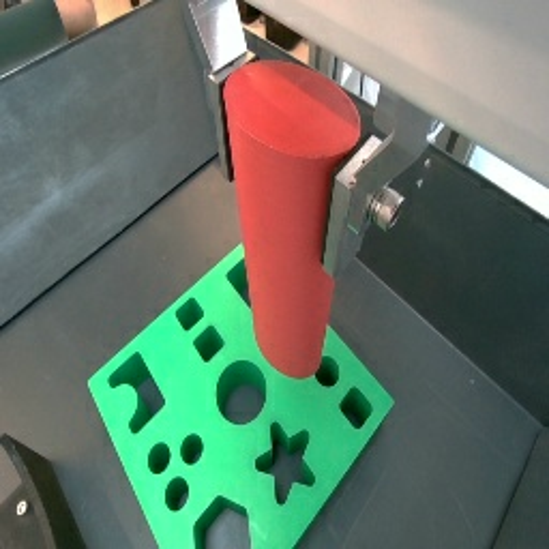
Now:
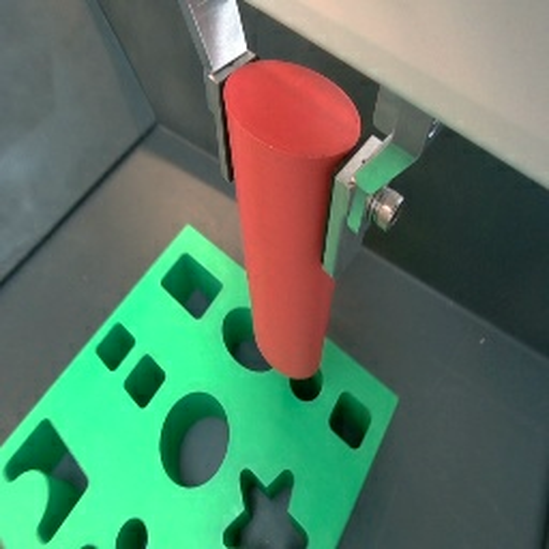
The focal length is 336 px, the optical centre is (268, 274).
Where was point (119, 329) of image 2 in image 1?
[192, 301]
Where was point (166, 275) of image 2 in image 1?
[230, 271]
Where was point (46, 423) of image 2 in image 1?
[137, 355]
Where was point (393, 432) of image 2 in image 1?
[389, 431]
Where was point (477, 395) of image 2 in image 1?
[460, 421]
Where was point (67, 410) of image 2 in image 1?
[152, 350]
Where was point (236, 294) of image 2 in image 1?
hidden
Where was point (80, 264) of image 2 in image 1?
[160, 246]
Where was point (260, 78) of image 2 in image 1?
moved
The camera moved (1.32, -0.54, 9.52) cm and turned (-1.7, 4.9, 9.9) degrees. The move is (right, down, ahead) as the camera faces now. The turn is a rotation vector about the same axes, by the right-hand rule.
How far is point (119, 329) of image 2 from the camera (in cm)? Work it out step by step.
Match in image 1: (192, 301)
Lens distortion: small, but non-square pixels can throw off triangulation
Estimated depth ≈ 29.9 cm
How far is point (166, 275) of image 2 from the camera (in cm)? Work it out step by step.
Match in image 1: (230, 271)
Lens distortion: small
With the camera's turn undone = (230, 271) rotated by (1.7, -4.9, -9.9) degrees = (200, 270)
Disparity in x = 200 - 166 = 34 px
Pixels from centre = 200 - 268 = -68 px
Depth = (focal length * move right - pixels from centre * move ahead) / disparity = (336 * 1.32 - (-68) * 9.52) / 34 = (443.52 - (-647.36)) / 34 = 1090.88 / 34 = 32.1 cm
